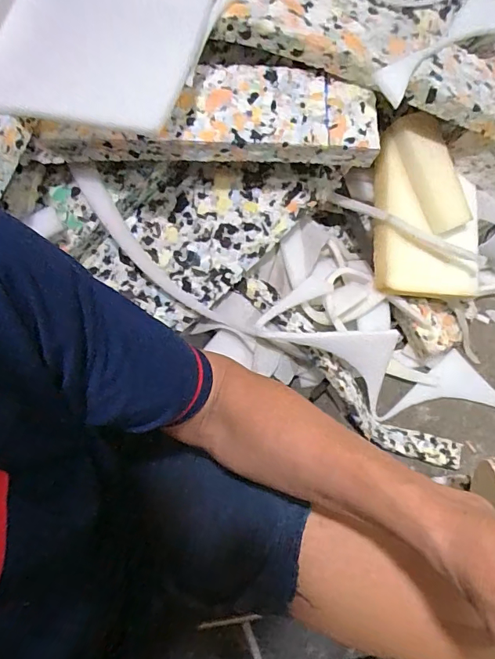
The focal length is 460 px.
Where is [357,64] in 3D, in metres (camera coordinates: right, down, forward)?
(0.133, -0.322, 0.555)

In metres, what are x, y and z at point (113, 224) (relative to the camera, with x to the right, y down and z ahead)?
(-0.179, -0.141, 0.612)

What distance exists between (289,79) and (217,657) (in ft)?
2.577

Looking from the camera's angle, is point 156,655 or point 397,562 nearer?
point 397,562

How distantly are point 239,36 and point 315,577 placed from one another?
572 mm

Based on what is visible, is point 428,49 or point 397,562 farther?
point 428,49

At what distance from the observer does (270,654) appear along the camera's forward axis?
0.653 meters

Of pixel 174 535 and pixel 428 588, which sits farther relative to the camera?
pixel 174 535

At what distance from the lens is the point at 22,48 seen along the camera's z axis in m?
0.603

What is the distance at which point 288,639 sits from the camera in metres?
0.661

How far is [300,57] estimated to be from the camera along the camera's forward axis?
0.552m

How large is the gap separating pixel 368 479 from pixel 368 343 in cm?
39.9

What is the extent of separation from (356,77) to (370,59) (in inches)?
0.90

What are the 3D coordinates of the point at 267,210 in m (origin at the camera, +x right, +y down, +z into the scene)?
(0.029, -0.171, 0.659)

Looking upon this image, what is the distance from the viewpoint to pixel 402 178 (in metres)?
0.694

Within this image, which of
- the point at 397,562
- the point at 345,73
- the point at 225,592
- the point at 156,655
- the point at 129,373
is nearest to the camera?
the point at 129,373

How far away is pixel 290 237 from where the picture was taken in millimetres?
697

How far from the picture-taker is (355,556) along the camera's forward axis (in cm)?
34.1

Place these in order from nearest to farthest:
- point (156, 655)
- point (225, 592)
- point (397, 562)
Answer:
point (397, 562)
point (225, 592)
point (156, 655)

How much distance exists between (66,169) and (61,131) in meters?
0.071

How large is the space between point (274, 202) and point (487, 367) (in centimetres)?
46.2

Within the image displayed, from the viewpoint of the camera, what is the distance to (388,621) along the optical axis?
322 millimetres

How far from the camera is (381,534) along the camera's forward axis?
34.4 cm
